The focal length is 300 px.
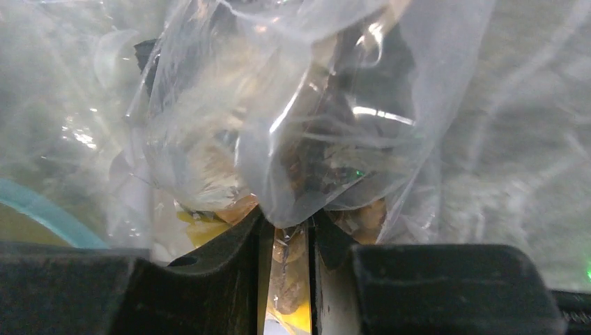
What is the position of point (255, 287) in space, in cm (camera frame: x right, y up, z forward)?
(-1.3, -3.4, 8.4)

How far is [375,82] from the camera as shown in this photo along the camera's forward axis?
110 mm

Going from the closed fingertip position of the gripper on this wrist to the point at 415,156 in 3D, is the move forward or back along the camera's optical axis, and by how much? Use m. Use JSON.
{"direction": "back", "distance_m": 0.030}

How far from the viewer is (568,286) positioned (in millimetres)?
142

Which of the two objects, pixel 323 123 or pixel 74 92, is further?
pixel 74 92

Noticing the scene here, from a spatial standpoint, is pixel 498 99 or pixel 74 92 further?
pixel 74 92

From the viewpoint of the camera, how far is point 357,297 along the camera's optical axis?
0.031m

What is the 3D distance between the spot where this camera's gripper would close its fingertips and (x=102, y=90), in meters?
0.130

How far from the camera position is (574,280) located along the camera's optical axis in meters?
0.138

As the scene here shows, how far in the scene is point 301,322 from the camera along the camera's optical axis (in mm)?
141

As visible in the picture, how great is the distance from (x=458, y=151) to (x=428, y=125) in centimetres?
1.7

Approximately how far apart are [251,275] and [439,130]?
3.28 inches

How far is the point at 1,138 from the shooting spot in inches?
9.14

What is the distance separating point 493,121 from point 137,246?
21.6 cm

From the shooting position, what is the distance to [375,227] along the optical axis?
0.134 m

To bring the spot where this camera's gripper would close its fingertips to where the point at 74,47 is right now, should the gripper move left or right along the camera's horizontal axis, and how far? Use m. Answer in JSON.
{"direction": "left", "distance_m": 0.115}

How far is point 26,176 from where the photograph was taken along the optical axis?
239mm

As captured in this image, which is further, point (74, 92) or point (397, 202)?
point (74, 92)

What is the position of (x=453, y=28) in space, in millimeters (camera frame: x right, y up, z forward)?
(46, 41, 90)

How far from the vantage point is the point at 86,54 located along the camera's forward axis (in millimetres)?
159

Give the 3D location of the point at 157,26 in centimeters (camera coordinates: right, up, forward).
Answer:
(-6.2, 6.0, 13.0)

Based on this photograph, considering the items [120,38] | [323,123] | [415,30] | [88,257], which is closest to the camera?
[88,257]

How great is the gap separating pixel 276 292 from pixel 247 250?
0.212ft

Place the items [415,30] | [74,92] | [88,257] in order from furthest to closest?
[74,92]
[415,30]
[88,257]

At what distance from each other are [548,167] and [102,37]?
0.200m

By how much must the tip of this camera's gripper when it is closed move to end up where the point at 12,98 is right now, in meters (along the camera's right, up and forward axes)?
(-0.208, 0.069, 0.073)
